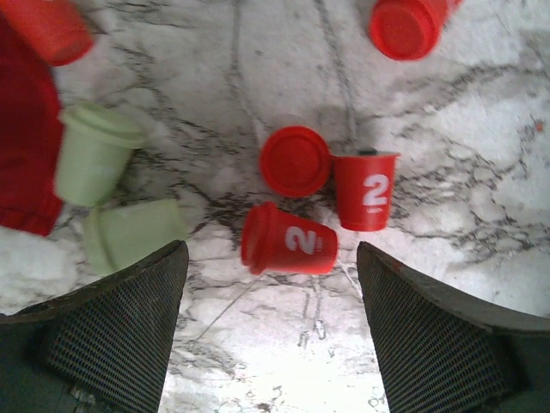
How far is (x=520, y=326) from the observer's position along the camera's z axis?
61 millimetres

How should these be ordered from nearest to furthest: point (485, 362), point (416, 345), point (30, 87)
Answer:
point (485, 362) → point (416, 345) → point (30, 87)

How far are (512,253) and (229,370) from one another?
177 mm

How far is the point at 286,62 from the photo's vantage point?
0.585 feet

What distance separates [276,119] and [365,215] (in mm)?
69

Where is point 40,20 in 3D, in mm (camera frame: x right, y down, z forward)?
(-103, -83, 147)

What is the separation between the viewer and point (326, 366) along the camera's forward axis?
0.633 feet

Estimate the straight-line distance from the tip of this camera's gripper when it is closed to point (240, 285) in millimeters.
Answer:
46

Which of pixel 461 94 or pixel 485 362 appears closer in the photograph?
pixel 485 362

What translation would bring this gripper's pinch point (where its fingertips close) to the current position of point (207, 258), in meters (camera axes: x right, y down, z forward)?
(-0.031, 0.010, 0.035)

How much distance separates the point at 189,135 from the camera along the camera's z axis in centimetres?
17.9

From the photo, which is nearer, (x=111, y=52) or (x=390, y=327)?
(x=390, y=327)

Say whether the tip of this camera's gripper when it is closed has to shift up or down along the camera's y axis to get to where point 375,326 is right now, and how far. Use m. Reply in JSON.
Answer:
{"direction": "down", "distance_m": 0.025}

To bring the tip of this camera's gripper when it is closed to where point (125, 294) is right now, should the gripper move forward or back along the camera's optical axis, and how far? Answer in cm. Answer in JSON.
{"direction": "back", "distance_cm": 6.1}

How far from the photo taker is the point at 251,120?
180mm

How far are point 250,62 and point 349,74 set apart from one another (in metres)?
0.053

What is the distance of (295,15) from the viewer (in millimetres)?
177

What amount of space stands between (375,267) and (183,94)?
0.130 m

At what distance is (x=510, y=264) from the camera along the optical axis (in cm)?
19.4

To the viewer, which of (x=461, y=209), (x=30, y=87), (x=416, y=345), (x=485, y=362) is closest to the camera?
(x=485, y=362)

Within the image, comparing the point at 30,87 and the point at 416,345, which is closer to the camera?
the point at 416,345

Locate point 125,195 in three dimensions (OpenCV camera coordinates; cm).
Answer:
(-8.0, -0.6, 18.0)

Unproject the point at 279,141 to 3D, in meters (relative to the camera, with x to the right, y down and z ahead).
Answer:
(0.003, -0.034, 0.175)

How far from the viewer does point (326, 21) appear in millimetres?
178

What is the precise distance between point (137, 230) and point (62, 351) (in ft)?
0.318

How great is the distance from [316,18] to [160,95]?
0.092 m

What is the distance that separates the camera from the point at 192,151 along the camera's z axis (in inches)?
7.08
